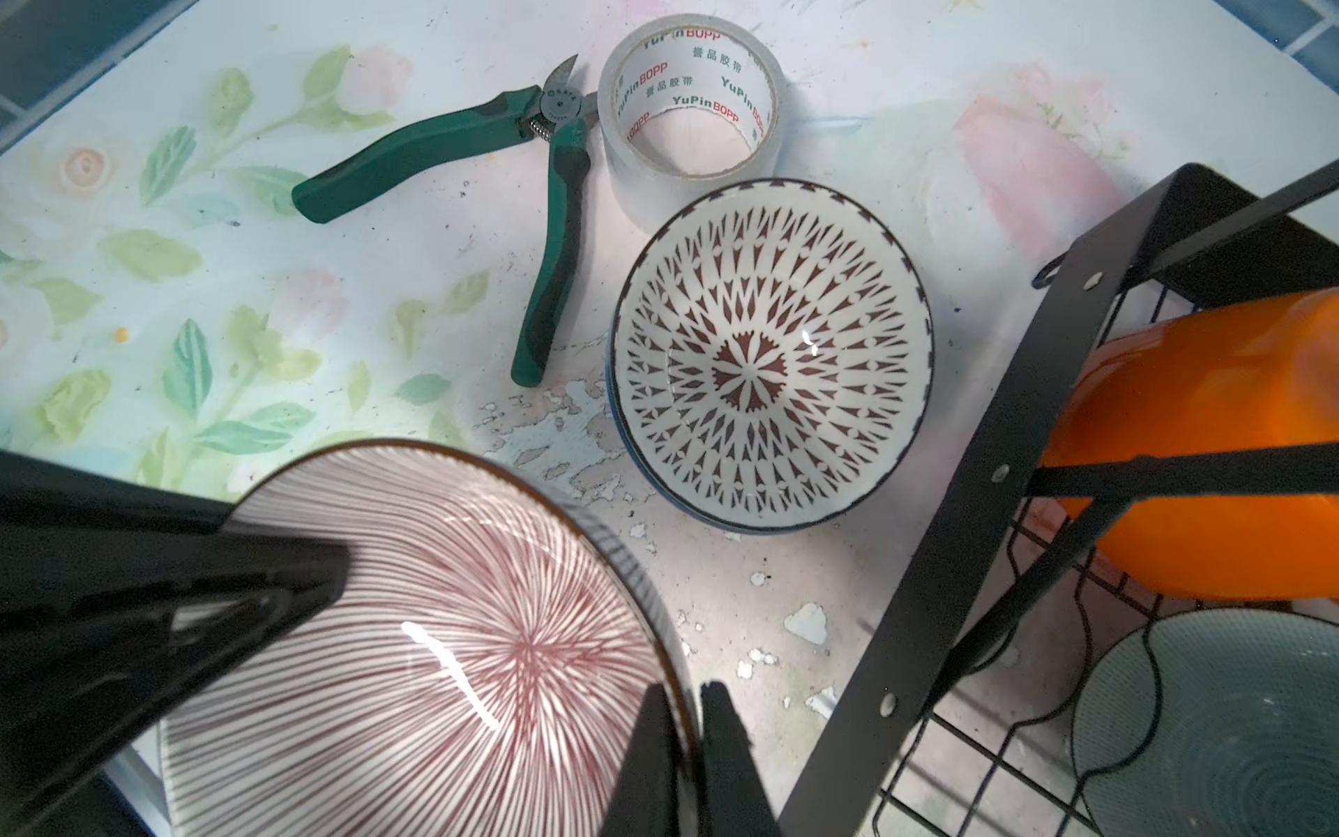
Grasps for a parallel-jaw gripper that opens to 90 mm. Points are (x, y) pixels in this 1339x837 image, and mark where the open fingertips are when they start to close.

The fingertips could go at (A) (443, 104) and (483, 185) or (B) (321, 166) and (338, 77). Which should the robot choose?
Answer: A

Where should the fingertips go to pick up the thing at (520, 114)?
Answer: [[431, 104], [507, 183]]

